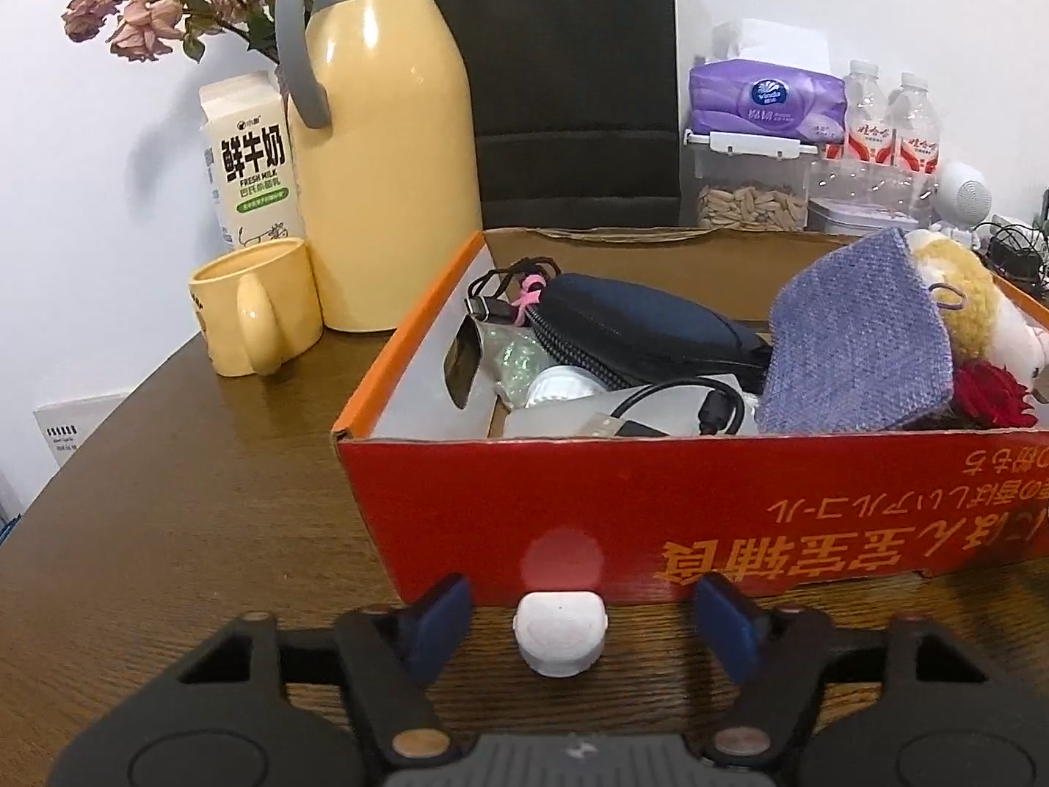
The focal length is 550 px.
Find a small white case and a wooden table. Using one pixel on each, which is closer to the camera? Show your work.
Small white case: pixel (562, 630), depth ≈ 15.5 cm
Wooden table: pixel (184, 509), depth ≈ 22.2 cm
Compare the depths: 15.5 < 22.2
Closer: small white case
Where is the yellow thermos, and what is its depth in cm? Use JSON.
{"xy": [382, 149], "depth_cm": 30.3}
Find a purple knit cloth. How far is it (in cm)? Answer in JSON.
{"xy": [859, 347], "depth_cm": 17.8}
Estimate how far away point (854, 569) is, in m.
0.164
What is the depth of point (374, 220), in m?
0.328
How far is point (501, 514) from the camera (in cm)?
14.7
